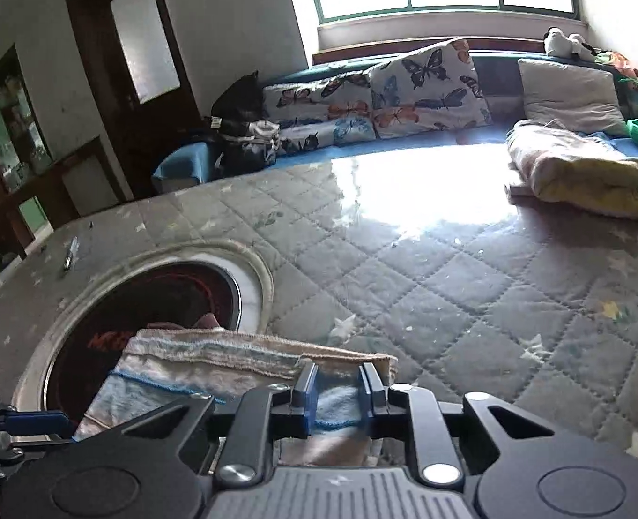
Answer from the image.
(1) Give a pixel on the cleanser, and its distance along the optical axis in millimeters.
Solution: I can't tell, because I don't see any cleanser.
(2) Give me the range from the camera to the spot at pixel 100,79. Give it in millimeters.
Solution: The camera is 2061 mm from the spot at pixel 100,79.
